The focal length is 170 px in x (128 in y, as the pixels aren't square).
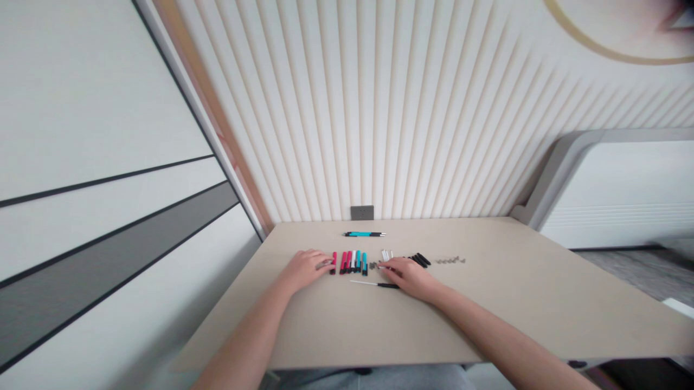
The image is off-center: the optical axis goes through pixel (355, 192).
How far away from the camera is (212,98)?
0.415 m

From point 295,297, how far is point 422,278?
0.904 feet

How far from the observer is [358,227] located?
629 mm

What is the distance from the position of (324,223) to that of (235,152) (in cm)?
43.5

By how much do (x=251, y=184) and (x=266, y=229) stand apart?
0.264m

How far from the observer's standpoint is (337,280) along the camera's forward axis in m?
0.414

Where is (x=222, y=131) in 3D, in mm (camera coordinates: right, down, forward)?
(-360, -217, 464)

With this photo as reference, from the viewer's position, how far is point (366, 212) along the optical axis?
0.664 meters

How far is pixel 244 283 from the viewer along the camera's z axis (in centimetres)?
43.1

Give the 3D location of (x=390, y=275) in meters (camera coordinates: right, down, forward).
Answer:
(0.079, 0.254, 0.391)

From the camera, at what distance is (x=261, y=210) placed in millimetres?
645

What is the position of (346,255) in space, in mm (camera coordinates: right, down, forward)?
(-27, 242, 493)

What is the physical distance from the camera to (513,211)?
0.696 m

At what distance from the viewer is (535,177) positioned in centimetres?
61.5

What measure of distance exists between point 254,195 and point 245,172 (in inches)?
4.61

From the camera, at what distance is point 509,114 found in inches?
18.71
